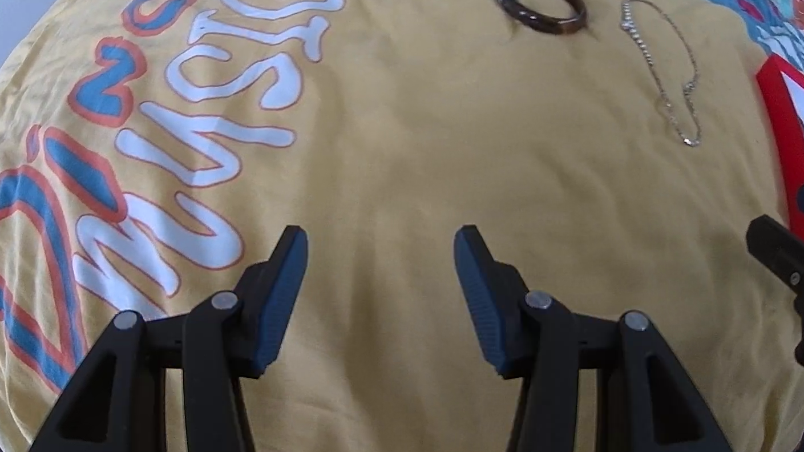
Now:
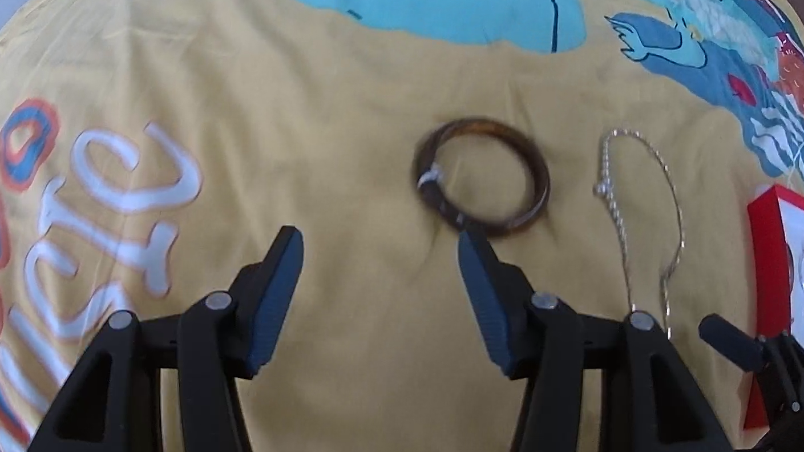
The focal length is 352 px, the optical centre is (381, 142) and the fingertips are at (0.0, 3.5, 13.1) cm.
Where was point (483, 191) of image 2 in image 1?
[542, 6]
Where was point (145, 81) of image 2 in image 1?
out of view
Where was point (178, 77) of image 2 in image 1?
out of view
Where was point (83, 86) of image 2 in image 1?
out of view
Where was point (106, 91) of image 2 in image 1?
out of view
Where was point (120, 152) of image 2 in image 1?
out of view
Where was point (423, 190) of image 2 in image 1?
[503, 3]
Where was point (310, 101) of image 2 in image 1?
out of view
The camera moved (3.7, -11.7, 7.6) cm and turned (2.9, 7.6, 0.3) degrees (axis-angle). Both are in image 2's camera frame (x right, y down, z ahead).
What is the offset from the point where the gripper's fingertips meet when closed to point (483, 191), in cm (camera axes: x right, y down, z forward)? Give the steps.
Same point in image 1: (542, 6)
Lens distortion: too large to triangulate
Depth by eye ~ 18.1 cm
Right of the camera ~ 5.4 cm
Down from the camera ~ 2.6 cm
From the fingertips = (right, down, depth) - fingertips = (5.4, 2.6, 18.1) - (0.0, 3.5, 13.1) = (5.4, -0.9, 5.0) cm
Between the fingers? no
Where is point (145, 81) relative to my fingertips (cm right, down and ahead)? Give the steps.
Same point in image 1: out of view, so can't triangulate
Depth by eye ~ 20.7 cm
Right of the camera ~ -16.9 cm
Down from the camera ~ -4.3 cm
From the fingertips = (right, down, depth) - fingertips = (-16.9, -4.3, 20.7) - (0.0, 3.5, 13.1) = (-16.9, -7.8, 7.6) cm
Between the fingers? no
